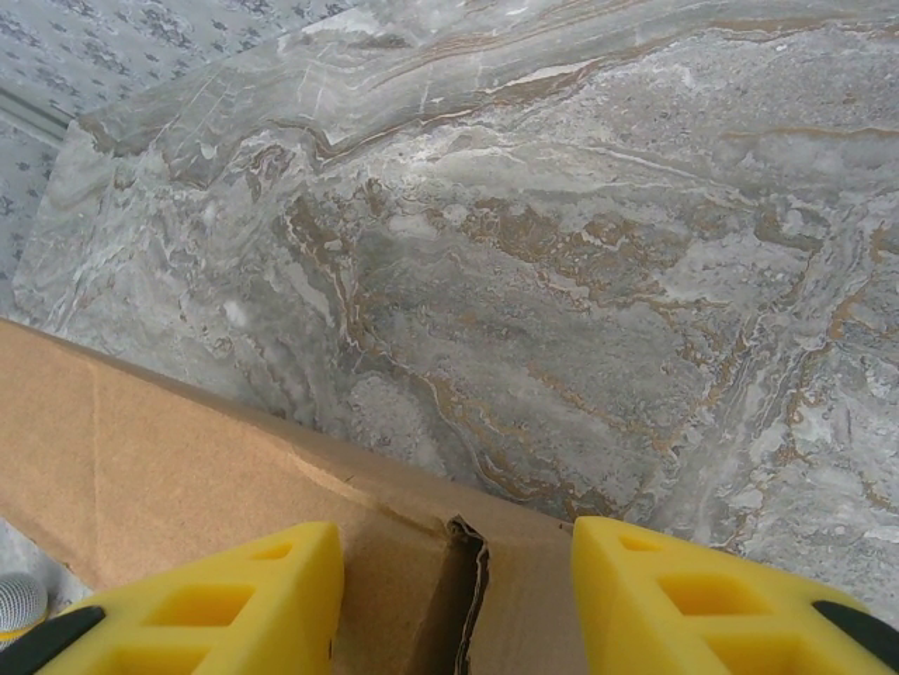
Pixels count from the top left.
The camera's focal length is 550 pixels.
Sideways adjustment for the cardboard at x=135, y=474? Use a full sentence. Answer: Taken left-right from the claw, the cardboard at x=135, y=474 is located 3.0 in to the left.
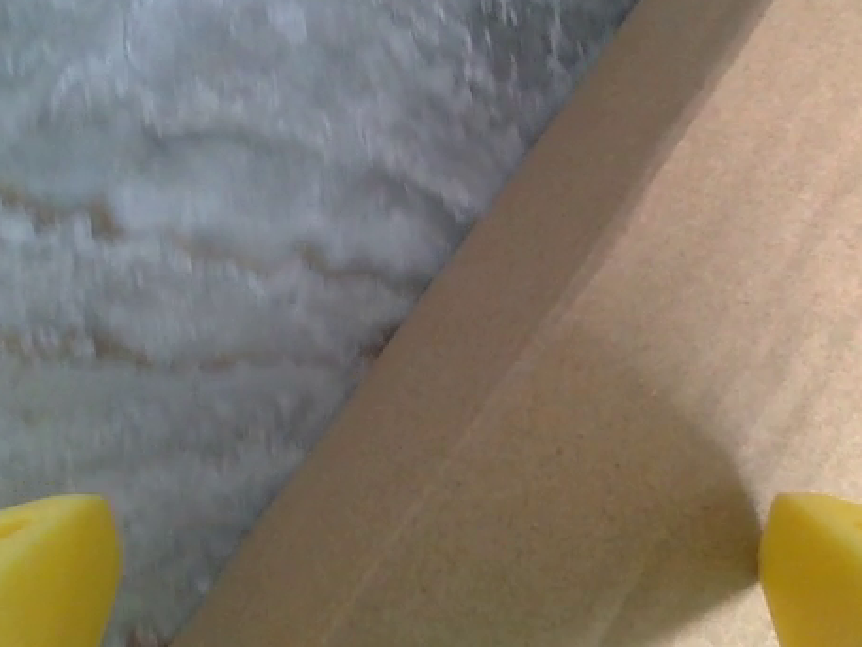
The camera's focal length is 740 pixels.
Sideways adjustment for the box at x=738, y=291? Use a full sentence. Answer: Taken left-right from the claw, the box at x=738, y=291 is located 1.5 in to the right.
